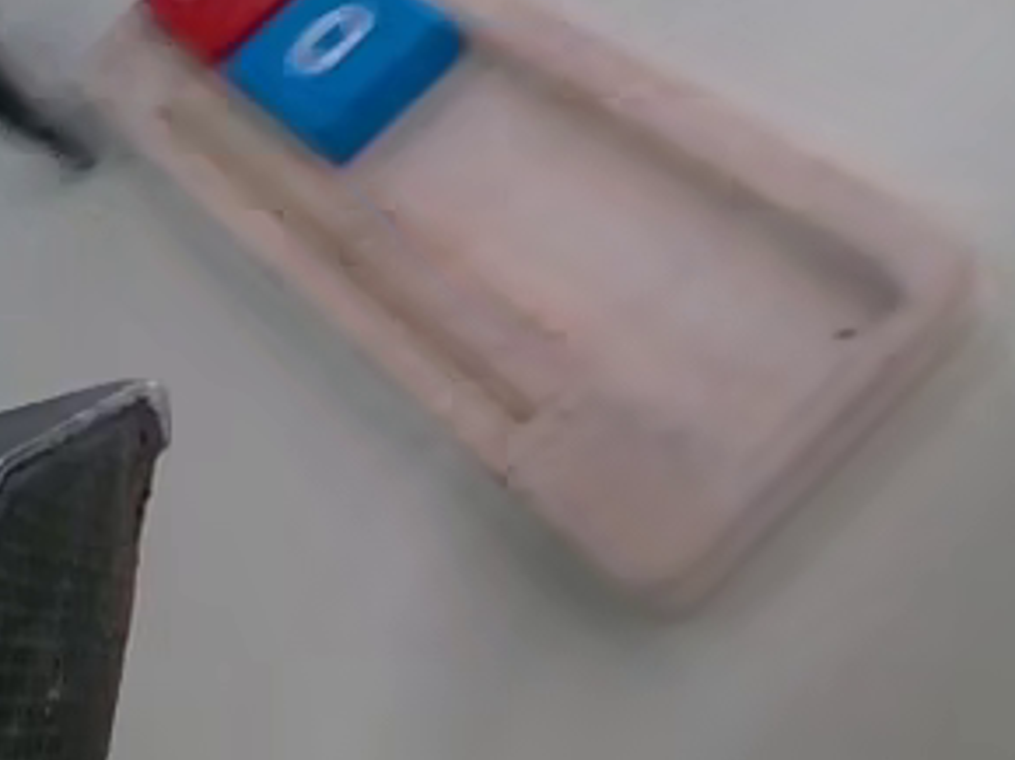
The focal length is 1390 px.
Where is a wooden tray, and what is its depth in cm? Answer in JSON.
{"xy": [652, 306], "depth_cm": 18.5}
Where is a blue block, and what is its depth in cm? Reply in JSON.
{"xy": [355, 47], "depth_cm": 22.9}
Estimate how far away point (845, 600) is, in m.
0.154
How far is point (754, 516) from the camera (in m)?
0.164
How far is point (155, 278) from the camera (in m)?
0.227
